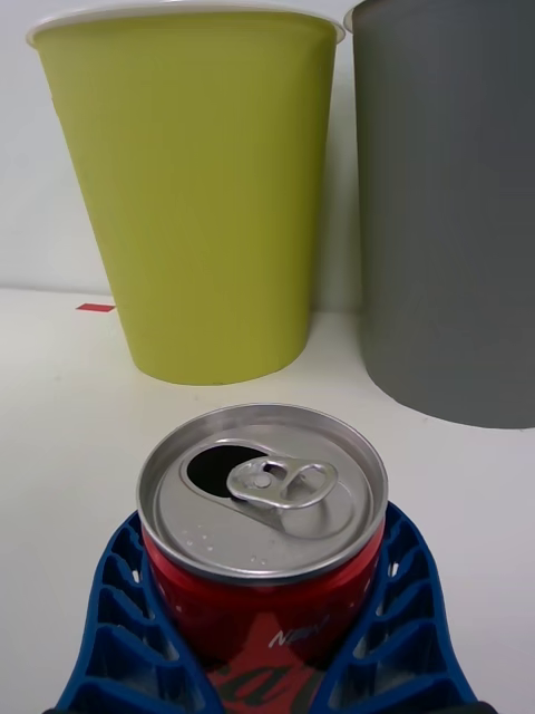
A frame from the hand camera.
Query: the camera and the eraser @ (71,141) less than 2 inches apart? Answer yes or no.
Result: Not in frame
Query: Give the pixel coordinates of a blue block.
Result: Blue block not visible
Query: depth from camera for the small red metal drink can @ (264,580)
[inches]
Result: 3.3 inches
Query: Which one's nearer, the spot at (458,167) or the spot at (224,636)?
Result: The spot at (224,636)
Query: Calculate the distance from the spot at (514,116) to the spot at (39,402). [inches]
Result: 13.2 inches
